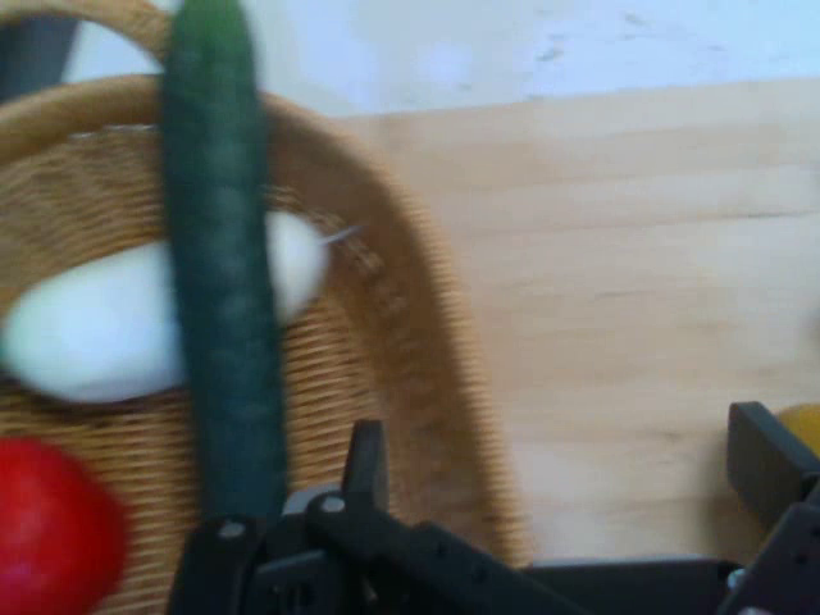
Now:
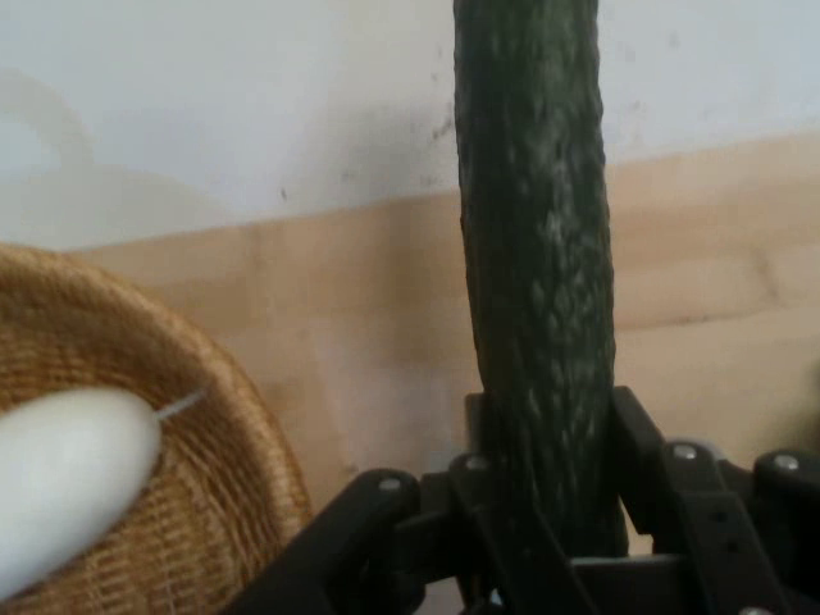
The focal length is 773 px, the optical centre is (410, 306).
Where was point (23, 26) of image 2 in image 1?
out of view
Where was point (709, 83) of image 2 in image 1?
[780, 29]
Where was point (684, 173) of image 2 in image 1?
[756, 97]
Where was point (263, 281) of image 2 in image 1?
[391, 157]
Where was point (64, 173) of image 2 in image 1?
hidden
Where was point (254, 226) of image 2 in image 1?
[386, 113]
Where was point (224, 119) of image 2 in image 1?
[365, 29]
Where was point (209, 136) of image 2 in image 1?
[351, 41]
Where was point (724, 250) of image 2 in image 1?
[786, 159]
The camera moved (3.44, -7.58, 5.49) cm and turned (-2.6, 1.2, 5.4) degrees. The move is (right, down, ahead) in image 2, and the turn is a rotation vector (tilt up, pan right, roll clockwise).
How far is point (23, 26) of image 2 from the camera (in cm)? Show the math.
Same point in image 1: out of view, so can't triangulate
Estimated depth ≈ 35.7 cm
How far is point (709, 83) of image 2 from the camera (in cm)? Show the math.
Same point in image 1: (780, 29)
Lens distortion: small
Corrected for the turn = (780, 29) rotated by (2.6, -1.2, -5.4) degrees = (737, -42)
Parallax in y = -42 - 83 = -125 px
Pixels from centre = -42 - 306 = -348 px
Depth = (focal length · move down - pixels from centre · move ahead) / parallax = (773 · (-7.58) - (-348) · 5.49) / (-125) = (-5859.34 - (-1910.52)) / (-125) = -3948.82 / (-125) = 31.6 cm
